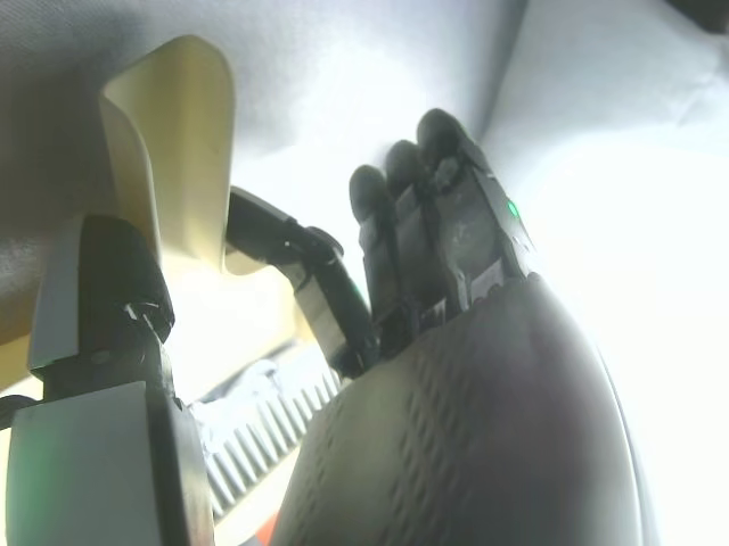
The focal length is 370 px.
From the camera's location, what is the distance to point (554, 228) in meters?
0.365

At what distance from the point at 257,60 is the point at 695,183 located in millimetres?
293

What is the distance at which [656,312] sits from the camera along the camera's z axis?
0.344 meters

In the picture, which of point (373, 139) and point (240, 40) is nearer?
point (240, 40)

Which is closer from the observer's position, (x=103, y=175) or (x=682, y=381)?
(x=103, y=175)

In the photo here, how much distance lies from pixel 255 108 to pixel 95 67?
5.6 centimetres

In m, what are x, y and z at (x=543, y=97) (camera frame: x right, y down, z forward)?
(0.124, -0.156, 0.301)

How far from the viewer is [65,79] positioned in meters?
0.094

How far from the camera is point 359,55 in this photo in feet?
0.573

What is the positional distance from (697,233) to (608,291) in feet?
0.319

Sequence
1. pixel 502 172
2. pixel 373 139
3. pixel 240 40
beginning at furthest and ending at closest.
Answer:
1. pixel 502 172
2. pixel 373 139
3. pixel 240 40

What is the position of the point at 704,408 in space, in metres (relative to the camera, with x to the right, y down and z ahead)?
(0.313, 0.118, 0.367)

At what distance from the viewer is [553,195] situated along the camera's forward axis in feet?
1.133

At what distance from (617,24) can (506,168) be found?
0.440 feet

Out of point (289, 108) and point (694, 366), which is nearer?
point (289, 108)

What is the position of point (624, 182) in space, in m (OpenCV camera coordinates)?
(0.186, -0.086, 0.296)

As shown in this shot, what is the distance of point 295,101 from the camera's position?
160mm

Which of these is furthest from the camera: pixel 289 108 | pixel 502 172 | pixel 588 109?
pixel 502 172

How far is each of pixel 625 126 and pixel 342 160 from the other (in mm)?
214

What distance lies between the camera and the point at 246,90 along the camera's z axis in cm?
13.9

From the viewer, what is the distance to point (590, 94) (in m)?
0.277

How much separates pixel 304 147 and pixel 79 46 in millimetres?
95

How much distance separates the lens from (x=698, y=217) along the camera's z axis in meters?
0.274
